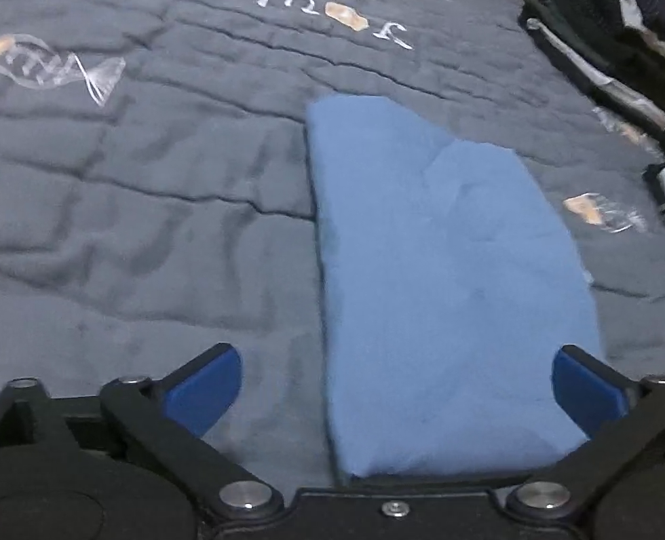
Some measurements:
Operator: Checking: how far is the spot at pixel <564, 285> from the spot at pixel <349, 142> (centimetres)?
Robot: About 16.6 cm
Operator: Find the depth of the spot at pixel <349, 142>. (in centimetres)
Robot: About 31.2 cm
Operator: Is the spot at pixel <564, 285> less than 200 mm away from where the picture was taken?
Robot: No
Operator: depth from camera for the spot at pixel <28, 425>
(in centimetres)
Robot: About 8.1 cm
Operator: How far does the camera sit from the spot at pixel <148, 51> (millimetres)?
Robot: About 345 mm
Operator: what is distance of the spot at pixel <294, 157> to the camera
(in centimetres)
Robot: About 33.6 cm
